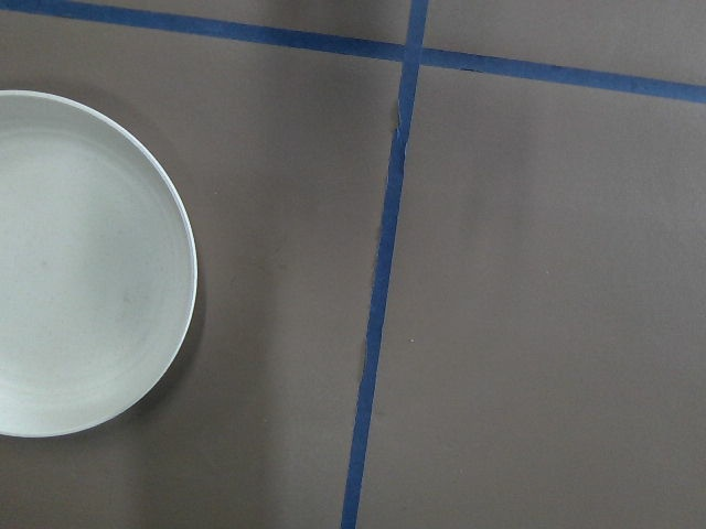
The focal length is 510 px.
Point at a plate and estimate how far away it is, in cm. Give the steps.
Location: (77, 265)
Opposite edges: (99, 112), (99, 424)
Size in the image = 424 - 112 = 312 px
Actual size: about 18.8 cm
Depth = focal length * actual size / size in the image = 510 * 18.8 / 312 = 30.7 cm
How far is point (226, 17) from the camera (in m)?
0.308
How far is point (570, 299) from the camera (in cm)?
32.8
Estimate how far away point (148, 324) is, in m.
0.320
